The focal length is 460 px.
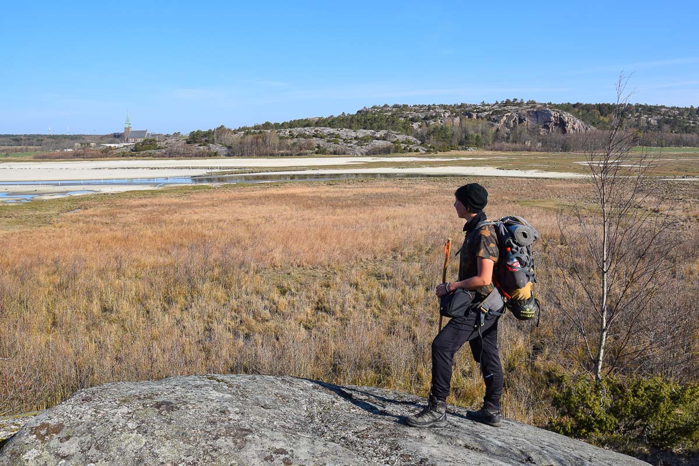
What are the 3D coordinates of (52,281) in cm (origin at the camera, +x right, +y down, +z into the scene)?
(-743, 122, 1160)

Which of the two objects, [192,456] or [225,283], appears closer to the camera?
[192,456]

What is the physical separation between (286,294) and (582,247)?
371 inches

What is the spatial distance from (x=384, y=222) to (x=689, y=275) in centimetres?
1263

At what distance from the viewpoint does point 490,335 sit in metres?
4.20

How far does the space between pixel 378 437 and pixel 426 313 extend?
6.74 m

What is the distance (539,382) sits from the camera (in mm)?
6785

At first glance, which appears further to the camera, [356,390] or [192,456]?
[356,390]

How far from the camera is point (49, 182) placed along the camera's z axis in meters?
55.1

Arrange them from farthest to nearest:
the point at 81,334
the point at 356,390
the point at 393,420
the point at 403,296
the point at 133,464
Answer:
the point at 403,296, the point at 81,334, the point at 356,390, the point at 393,420, the point at 133,464

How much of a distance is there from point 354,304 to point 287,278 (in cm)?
326

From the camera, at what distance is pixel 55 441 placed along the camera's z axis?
2562mm

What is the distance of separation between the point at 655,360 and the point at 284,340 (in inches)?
218

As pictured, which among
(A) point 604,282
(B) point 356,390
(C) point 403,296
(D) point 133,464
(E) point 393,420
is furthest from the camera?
(C) point 403,296

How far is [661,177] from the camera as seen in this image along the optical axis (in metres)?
48.0

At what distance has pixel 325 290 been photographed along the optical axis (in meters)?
11.7

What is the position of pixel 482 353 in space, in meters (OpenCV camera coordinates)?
(1.21, 1.10, 4.23)

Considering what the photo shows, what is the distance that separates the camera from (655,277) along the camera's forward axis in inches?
291

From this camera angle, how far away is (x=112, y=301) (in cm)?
1030

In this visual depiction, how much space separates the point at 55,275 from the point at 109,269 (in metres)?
1.31

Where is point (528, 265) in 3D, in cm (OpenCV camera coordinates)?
(155, 28, 401)

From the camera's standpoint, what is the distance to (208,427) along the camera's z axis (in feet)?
9.29

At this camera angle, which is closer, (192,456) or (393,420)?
(192,456)
